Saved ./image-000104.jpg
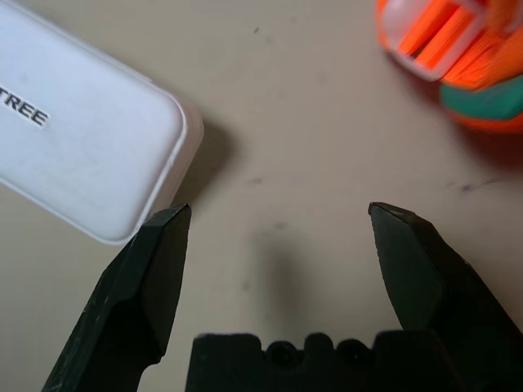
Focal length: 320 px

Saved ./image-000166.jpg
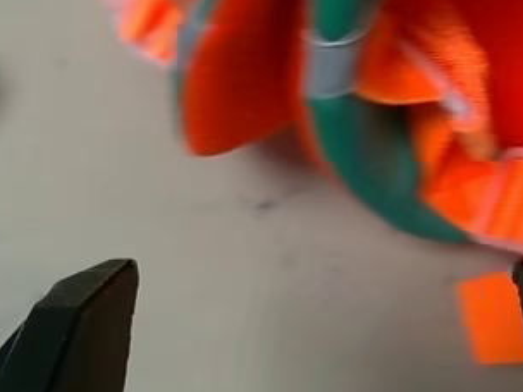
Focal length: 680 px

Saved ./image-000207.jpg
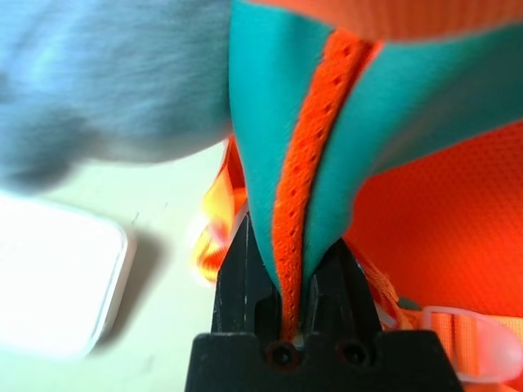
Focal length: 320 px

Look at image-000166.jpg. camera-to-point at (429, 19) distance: 14 cm
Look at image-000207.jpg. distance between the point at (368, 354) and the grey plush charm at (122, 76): 7 cm
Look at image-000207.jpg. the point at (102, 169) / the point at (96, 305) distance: 15 cm
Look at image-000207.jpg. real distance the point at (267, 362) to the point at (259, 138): 4 cm
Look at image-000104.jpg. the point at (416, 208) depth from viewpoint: 15 cm
